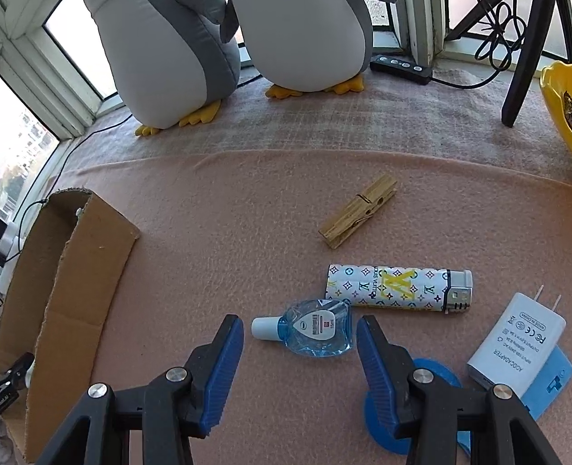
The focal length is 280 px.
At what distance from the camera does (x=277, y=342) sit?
6.04 inches

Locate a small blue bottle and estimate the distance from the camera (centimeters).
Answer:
(314,329), 13.3 centimeters

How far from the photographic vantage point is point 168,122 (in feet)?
1.038

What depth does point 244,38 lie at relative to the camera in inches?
9.02

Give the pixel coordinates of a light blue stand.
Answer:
(553, 380)

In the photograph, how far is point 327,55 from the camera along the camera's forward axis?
0.216m

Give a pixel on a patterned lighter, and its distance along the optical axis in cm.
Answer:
(397, 290), 13.6 cm

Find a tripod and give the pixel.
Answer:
(533, 21)

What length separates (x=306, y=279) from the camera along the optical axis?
0.167 m

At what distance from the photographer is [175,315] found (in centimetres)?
18.5

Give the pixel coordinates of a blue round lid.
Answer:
(381, 431)

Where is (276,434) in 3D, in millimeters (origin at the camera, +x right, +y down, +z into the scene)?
(-7, 111, 125)

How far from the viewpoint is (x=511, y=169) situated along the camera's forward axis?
153 millimetres

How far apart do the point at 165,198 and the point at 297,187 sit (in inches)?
5.30

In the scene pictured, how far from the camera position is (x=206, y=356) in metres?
0.086

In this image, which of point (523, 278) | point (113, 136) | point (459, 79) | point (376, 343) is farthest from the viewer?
point (113, 136)

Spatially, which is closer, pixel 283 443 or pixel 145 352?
pixel 283 443

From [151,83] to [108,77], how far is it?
1.154ft

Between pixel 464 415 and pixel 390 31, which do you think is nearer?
pixel 464 415

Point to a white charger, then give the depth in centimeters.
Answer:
(517,340), 8.8 centimeters

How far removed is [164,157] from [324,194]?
0.665 ft

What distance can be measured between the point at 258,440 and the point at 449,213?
0.181 m

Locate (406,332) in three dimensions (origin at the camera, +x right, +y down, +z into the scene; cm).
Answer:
(6.4, 5.3, 13.3)
